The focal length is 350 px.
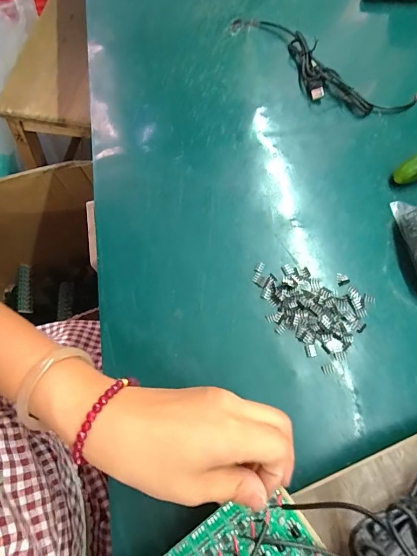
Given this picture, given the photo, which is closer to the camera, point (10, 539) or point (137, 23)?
point (10, 539)

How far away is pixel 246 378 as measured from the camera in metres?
0.309

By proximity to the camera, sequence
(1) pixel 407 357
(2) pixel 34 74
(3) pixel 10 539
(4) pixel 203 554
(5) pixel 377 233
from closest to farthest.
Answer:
(3) pixel 10 539, (4) pixel 203 554, (1) pixel 407 357, (5) pixel 377 233, (2) pixel 34 74

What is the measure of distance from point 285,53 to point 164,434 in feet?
1.544

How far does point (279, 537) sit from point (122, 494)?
13.2 centimetres

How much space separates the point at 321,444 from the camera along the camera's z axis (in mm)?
292

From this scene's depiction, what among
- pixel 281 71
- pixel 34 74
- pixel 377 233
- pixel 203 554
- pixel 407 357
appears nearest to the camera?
pixel 203 554

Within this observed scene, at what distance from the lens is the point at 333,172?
1.262 feet

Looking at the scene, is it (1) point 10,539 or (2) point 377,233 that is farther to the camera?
(2) point 377,233

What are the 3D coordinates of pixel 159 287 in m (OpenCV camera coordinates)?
(-0.048, 0.009, 0.336)

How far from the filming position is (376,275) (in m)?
0.343

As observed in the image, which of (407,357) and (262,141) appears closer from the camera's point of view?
(407,357)

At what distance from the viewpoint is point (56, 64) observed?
70.9 cm

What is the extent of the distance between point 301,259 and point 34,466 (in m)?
0.292

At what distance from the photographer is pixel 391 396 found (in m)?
0.307

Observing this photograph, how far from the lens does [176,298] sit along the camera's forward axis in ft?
1.090

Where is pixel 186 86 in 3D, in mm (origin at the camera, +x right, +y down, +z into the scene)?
(-28, -232, 420)

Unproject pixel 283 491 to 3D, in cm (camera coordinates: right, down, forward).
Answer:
(5.2, 14.9, 24.8)

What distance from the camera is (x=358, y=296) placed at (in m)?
0.334

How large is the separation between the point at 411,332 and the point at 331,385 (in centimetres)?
9.1

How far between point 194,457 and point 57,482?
0.648ft

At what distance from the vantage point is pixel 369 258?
1.146 ft

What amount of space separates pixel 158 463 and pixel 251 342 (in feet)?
0.471
